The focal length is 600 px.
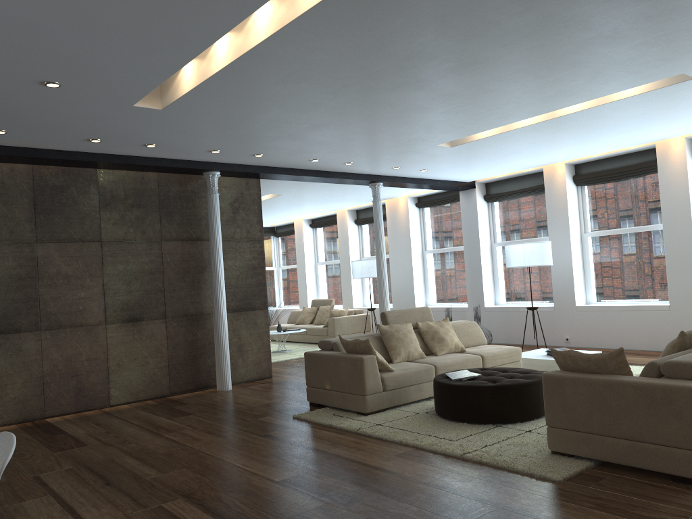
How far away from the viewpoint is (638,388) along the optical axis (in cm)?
371

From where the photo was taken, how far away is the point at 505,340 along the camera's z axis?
10764mm

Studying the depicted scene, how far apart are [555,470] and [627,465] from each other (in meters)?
0.50

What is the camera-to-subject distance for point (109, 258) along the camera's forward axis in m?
7.34

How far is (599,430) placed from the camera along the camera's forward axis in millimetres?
3916

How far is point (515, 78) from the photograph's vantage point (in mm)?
5244

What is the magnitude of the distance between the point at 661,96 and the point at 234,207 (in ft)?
17.8

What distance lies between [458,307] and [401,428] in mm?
6663

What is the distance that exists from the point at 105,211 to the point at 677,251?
771 cm

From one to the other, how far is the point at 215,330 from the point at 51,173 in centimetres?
274

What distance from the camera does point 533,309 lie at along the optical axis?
30.2 ft

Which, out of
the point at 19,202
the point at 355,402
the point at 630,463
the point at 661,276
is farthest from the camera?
the point at 661,276

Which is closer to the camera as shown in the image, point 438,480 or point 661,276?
point 438,480

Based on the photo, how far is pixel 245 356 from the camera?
8.42 m

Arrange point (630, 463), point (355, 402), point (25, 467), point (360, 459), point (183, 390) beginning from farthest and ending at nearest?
point (183, 390), point (355, 402), point (25, 467), point (360, 459), point (630, 463)

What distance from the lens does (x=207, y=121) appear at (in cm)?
595

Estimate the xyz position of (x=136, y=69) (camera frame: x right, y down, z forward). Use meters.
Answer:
(-1.55, -1.41, 4.43)

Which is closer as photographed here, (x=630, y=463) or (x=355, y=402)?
(x=630, y=463)

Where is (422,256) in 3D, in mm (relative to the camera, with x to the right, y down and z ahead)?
(1614, -65, 12726)

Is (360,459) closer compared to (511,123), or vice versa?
(360,459)

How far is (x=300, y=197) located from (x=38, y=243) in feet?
18.1

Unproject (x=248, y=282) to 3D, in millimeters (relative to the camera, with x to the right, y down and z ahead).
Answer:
(-1389, 322, 8523)

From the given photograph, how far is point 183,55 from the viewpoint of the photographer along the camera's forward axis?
4.24 meters
